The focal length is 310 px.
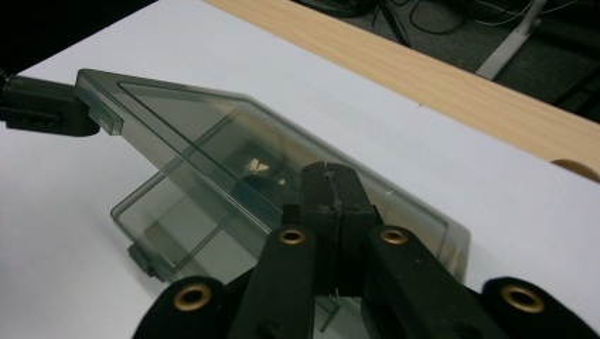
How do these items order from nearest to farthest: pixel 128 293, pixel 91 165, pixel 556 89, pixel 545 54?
pixel 128 293 < pixel 91 165 < pixel 556 89 < pixel 545 54

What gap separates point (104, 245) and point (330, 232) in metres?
0.24

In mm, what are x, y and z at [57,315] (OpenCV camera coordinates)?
(-173, 105, 218)

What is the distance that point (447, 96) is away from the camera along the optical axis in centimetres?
34.1

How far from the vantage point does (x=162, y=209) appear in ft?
0.85

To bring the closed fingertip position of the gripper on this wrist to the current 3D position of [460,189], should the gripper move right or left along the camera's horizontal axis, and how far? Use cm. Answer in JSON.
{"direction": "right", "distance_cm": 12.4}

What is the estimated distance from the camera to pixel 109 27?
418 millimetres

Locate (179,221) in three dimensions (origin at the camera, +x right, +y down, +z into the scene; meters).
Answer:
(-0.099, 0.043, 0.252)

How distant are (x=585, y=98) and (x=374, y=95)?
123.1 cm

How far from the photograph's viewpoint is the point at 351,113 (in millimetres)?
306

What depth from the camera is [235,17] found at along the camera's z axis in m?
0.41

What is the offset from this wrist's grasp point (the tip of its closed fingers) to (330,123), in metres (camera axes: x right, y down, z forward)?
(0.021, -0.051, 0.189)

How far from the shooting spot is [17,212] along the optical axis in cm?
26.6

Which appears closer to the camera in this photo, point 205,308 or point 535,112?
point 205,308

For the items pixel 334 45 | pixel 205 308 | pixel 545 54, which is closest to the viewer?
pixel 205 308

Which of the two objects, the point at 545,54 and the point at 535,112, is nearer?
the point at 535,112

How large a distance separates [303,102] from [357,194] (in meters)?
0.24

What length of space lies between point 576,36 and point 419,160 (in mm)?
1626

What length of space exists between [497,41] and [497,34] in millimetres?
53

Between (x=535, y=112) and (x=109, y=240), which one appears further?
(x=535, y=112)

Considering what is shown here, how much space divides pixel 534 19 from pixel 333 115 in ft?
4.71

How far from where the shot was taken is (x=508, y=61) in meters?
1.27

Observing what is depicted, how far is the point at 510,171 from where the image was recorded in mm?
258

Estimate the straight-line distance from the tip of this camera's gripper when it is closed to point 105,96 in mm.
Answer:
129

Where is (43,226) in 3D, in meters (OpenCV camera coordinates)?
(-0.216, 0.049, 0.257)

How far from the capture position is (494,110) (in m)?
0.33

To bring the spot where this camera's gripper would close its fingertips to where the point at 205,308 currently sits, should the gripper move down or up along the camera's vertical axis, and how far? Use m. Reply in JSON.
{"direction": "down", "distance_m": 0.018}
